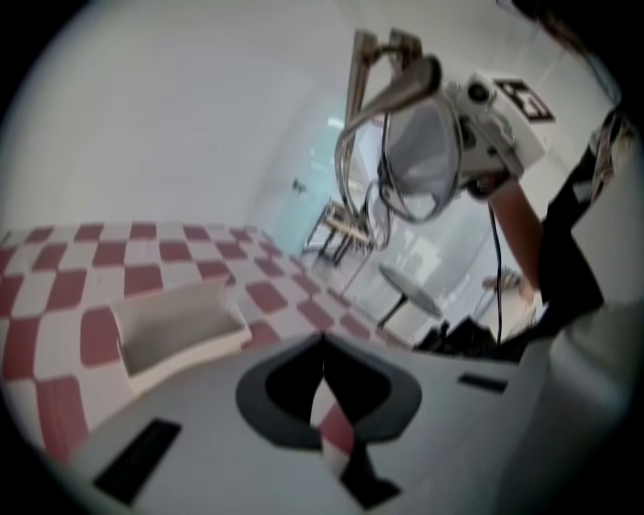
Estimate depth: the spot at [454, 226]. 1.478 m
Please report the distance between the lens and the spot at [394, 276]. 1.425 m
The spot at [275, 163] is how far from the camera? 1.076 m
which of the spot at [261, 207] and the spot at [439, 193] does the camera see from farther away the spot at [261, 207]
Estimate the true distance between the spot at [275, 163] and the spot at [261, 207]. 0.392 m
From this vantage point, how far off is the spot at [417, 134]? 0.066 m
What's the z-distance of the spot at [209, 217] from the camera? 0.905 m
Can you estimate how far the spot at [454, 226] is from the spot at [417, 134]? 2.122 m
